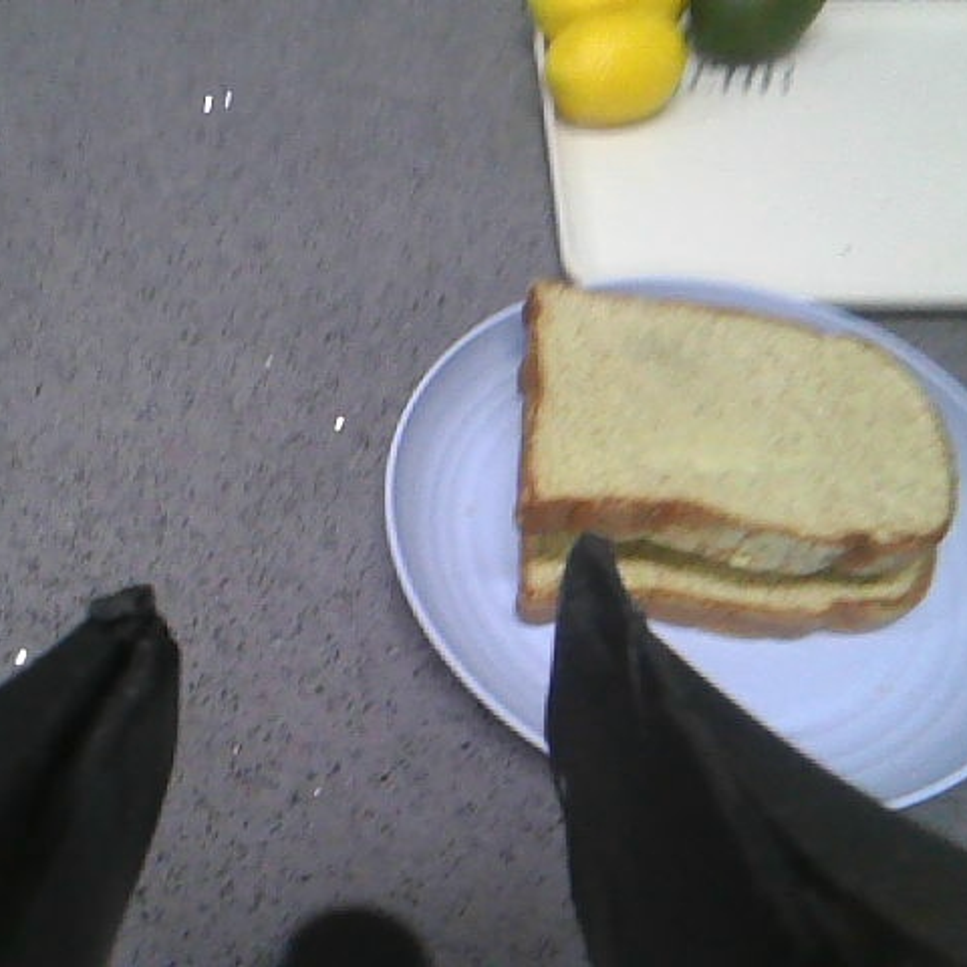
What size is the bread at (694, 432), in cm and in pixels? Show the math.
True size ≈ 14.1 cm
Opposite edges: (523, 404), (953, 475)
Size in pixels = √((953 − 523)² + (475 − 404)²) = 436 px
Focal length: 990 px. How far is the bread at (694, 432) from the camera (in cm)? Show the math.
Depth = focal length × true size / size in pixels = 990 × 14.1 / 436 = 32.0 cm
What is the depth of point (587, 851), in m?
0.106
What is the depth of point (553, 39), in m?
0.538
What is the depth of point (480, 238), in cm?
47.9
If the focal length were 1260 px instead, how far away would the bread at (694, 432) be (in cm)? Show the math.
Depth = focal length × true size / size in pixels = 1260 × 14.1 / 436 = 40.7 cm
